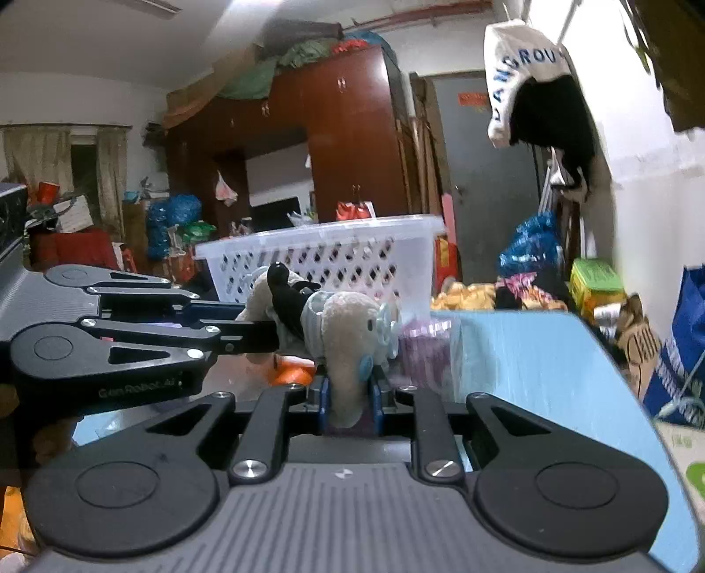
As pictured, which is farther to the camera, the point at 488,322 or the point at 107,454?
the point at 488,322

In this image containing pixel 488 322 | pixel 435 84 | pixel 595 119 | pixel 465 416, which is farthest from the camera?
pixel 435 84

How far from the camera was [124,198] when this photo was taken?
2.97 meters

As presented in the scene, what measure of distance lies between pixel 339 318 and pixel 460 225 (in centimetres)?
262.4

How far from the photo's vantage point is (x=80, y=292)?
0.14m

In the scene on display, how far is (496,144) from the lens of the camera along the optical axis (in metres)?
1.09

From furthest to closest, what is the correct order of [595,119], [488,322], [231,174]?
[231,174] → [595,119] → [488,322]

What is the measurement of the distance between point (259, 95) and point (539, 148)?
2.47 meters

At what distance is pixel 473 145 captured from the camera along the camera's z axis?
7.571ft

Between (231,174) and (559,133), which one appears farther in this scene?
(231,174)

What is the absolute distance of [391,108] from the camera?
2.20m

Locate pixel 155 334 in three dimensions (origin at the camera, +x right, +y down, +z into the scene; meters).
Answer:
(-0.083, 0.016, 0.122)

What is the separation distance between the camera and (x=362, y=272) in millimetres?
307

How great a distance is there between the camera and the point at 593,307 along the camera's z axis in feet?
2.82

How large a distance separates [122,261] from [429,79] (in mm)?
3533

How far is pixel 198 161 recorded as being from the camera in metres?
3.01

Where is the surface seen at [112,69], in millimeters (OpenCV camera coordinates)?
(-2743, -2614, 2334)

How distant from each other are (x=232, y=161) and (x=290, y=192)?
75.2 cm

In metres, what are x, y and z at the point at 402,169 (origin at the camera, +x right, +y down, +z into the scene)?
(0.401, -0.949, 2.320)

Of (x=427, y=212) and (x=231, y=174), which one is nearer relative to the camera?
(x=427, y=212)

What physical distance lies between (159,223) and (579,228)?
346.2 centimetres

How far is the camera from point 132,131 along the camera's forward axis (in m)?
2.96

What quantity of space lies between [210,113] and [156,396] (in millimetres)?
3575
